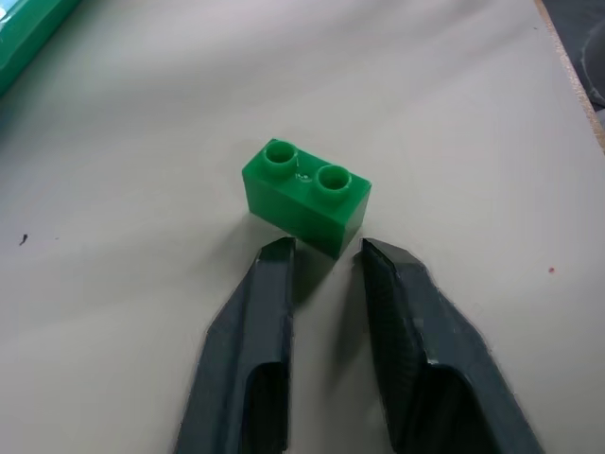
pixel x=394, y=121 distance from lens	14 cm.
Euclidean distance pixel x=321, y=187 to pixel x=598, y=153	11 cm.
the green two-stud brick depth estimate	9 cm.
